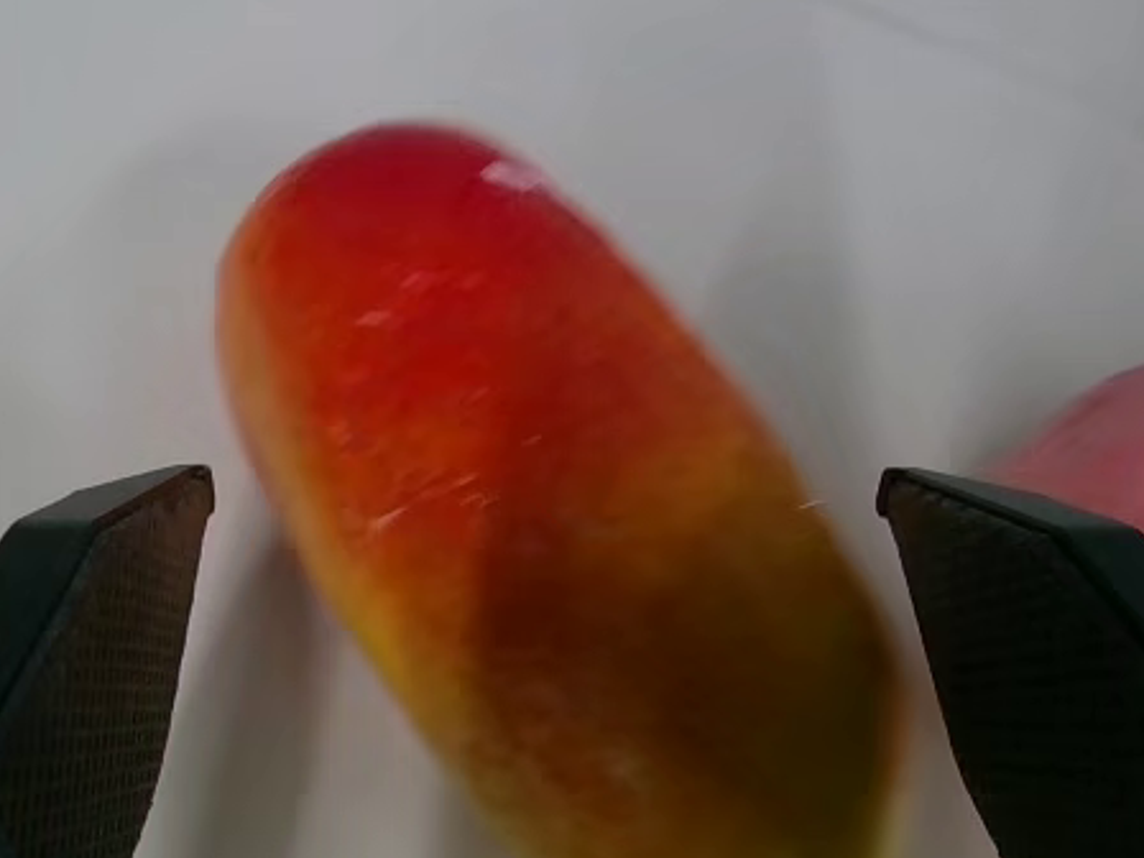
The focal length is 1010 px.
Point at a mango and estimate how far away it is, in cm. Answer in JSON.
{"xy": [563, 583], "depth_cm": 9.2}
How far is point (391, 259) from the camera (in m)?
0.11
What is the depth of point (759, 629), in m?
0.09
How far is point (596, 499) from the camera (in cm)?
9.4
